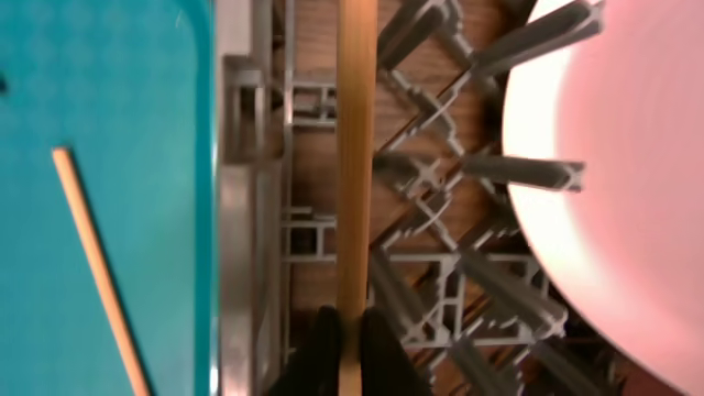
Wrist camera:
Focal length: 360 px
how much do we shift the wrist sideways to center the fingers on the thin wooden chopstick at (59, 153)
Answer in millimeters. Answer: 147mm left
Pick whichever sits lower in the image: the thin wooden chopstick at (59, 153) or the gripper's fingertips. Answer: The gripper's fingertips
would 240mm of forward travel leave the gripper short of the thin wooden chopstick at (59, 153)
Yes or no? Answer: No
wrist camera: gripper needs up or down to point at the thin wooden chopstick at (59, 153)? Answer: Up
